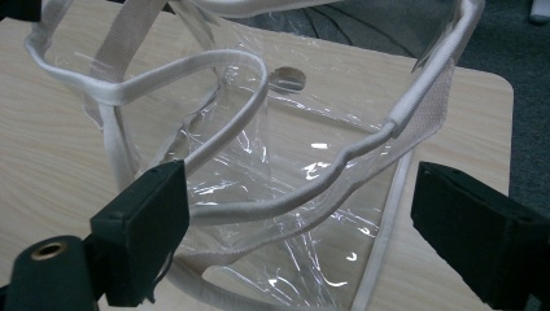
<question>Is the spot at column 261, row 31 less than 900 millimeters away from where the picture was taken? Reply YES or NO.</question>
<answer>YES.</answer>
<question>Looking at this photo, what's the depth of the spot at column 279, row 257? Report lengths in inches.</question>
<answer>The depth is 10.0 inches.</answer>
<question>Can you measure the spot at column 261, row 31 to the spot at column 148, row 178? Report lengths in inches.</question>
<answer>Straight line: 15.0 inches.</answer>
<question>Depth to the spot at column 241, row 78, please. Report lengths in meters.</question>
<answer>About 0.368 meters from the camera.</answer>
